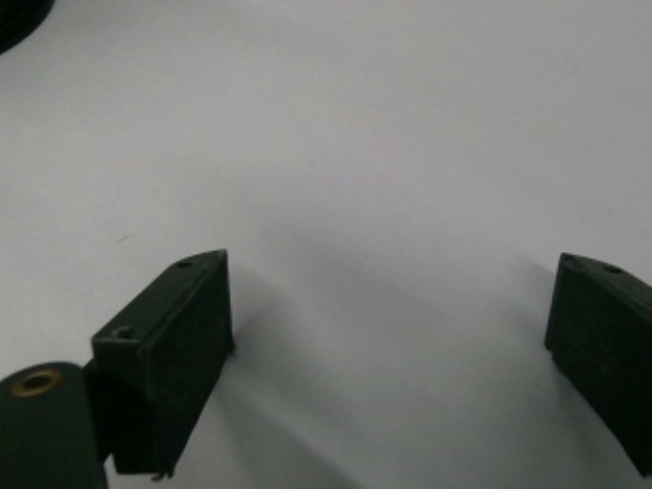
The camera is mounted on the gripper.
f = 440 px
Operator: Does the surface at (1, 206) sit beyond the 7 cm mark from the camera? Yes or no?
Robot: Yes.
